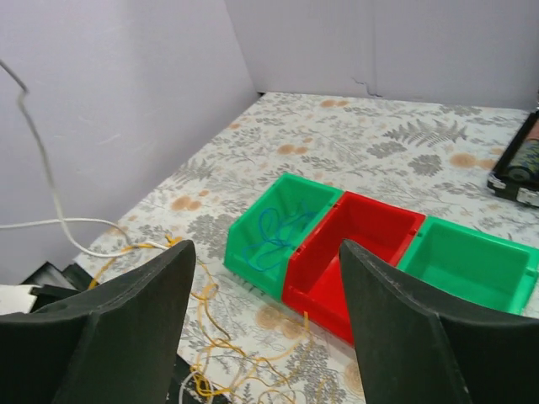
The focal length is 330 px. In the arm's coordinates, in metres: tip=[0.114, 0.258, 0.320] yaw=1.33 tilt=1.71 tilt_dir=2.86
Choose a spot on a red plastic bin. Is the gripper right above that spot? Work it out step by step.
Red plastic bin: pixel (384, 227)
Spot straight below the gripper: below the image
Error right in the image ≈ 0.088 m
Error up in the image ≈ 0.231 m
Image right, in the arm's axes = (cos(yaw), sin(yaw)) = (cos(1.33), sin(1.33)) = (0.238, 0.971)
Image up, in the arm's axes = (-sin(yaw), cos(yaw)) = (-0.971, 0.238)
Move = error right × image right + error up × image up = 0.088 × (0.238, 0.971) + 0.231 × (-0.971, 0.238) = (-0.203, 0.140) m
New position = tip + move = (0.114, 0.258) + (-0.203, 0.140) = (-0.089, 0.398) m
Length of the move = √((-0.203)² + 0.140²) = 0.247 m
Lined up (within 0.02 m)? 0.247 ≥ 0.02, so no
